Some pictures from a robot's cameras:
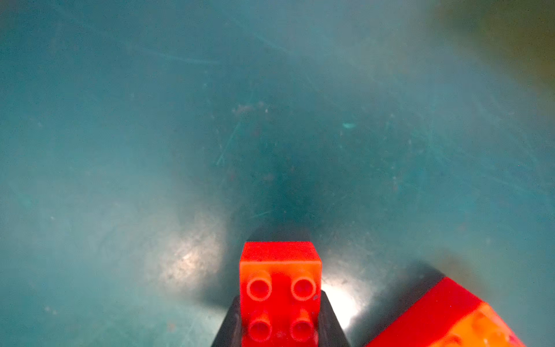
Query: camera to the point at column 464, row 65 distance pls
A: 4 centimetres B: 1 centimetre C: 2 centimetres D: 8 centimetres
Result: D: 8 centimetres
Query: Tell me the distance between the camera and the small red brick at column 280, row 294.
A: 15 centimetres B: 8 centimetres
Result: B: 8 centimetres
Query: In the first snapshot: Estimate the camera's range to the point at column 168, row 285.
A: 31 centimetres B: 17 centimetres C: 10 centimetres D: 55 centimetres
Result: C: 10 centimetres
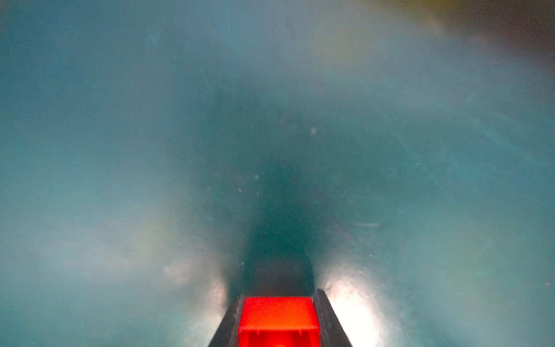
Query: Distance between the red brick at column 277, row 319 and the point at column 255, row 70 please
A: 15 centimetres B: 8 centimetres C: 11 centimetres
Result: C: 11 centimetres
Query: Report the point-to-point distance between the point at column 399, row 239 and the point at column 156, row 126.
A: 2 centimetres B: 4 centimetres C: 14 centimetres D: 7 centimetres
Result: C: 14 centimetres
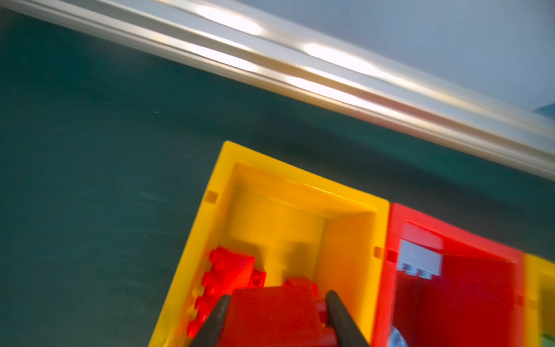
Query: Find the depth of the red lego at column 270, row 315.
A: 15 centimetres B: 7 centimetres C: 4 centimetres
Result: B: 7 centimetres
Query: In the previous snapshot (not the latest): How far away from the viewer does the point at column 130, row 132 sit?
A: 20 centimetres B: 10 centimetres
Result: B: 10 centimetres
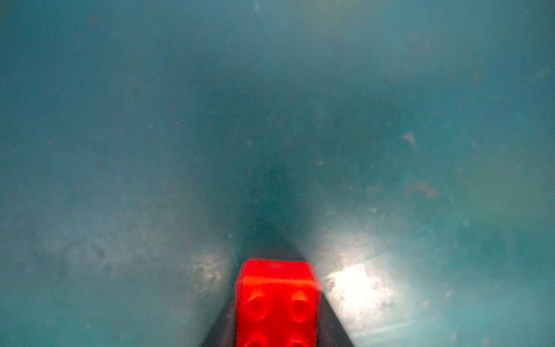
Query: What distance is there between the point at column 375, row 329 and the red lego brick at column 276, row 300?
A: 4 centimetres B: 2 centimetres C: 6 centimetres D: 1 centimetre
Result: C: 6 centimetres
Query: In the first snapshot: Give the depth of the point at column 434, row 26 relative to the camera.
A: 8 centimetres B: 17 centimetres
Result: A: 8 centimetres
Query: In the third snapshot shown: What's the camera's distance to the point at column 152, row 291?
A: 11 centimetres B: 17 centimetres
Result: B: 17 centimetres
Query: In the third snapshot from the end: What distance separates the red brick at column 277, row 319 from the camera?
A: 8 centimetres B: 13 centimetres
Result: A: 8 centimetres
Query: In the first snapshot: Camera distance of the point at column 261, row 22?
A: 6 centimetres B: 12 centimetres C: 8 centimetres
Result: C: 8 centimetres
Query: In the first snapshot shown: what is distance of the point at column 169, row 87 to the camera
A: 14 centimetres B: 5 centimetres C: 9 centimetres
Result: C: 9 centimetres
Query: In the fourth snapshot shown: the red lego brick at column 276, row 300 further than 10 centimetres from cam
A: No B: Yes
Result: A: No
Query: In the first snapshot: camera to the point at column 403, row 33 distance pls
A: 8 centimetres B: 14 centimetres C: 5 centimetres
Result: A: 8 centimetres
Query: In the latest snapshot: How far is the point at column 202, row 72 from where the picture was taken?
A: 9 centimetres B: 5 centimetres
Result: A: 9 centimetres
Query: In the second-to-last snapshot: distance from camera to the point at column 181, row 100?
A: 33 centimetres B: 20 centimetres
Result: B: 20 centimetres
